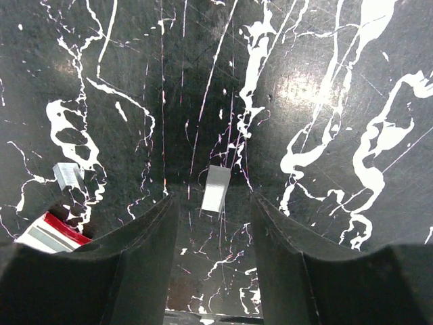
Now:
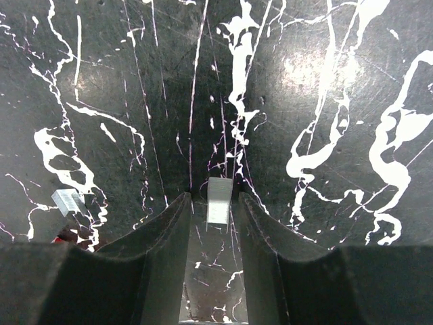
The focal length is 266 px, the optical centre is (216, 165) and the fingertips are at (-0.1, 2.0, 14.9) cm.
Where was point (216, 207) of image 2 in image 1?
[211, 195]
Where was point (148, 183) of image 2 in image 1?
[150, 165]
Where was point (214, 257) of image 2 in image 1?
[200, 245]
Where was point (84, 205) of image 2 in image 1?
[83, 181]
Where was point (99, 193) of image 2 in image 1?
[101, 170]
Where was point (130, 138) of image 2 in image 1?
[141, 119]
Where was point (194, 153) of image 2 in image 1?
[199, 140]
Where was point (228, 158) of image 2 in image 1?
[230, 148]
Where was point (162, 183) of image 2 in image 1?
[164, 166]
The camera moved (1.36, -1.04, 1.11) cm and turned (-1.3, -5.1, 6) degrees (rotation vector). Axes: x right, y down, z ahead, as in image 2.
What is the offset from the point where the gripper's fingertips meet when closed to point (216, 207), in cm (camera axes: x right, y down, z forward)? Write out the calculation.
Match in image 1: (211, 195)
Lens distortion: small
Without the rotation = (211, 195) rotated by (1.3, 5.1, -6) degrees = (238, 188)
Disparity in x = 238 − 216 = 22 px
Pixels from centre = 238 − 216 = 22 px
Depth = (focal length × move right − pixels from centre × move ahead) ÷ disparity = (266 × 1.36 − 22 × 1.11) ÷ 22 = (361.76 − 24.42) ÷ 22 = 337.34 ÷ 22 = 15.3 cm
Right of the camera = (x − centre x) × depth ÷ focal length = (216 − 216) × 15.3 ÷ 266 = 0.0 cm
Down from the camera = (y − centre y) × depth ÷ focal length = (207 − 165) × 15.3 ÷ 266 = 2.4 cm
Offset = (right, down, depth) − fingertips = (0.0, 2.4, 15.3) − (-0.1, 2.0, 14.9) = (0.1, 0.4, 0.4) cm
Between the fingers? yes
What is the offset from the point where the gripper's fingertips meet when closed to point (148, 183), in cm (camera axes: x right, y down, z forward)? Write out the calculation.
Match in image 1: (150, 165)
Lens distortion: small
Without the rotation = (150, 165) rotated by (1.3, 5.1, -6) degrees = (175, 165)
Disparity in x = 175 − 148 = 27 px
Pixels from centre = 175 − 216 = -41 px
Depth = (focal length × move right − pixels from centre × move ahead) ÷ disparity = (266 × 1.36 − (-41) × 1.11) ÷ 27 = (361.76 − (-45.51)) ÷ 27 = 407.27 ÷ 27 = 15.1 cm
Right of the camera = (x − centre x) × depth ÷ focal length = (148 − 216) × 15.1 ÷ 266 = -3.9 cm
Down from the camera = (y − centre y) × depth ÷ focal length = (183 − 165) × 15.1 ÷ 266 = 1.0 cm
Offset = (right, down, depth) − fingertips = (-3.9, 1.0, 15.1) − (-0.1, 2.0, 14.9) = (-3.8, -1.0, 0.2) cm
Between the fingers? maybe
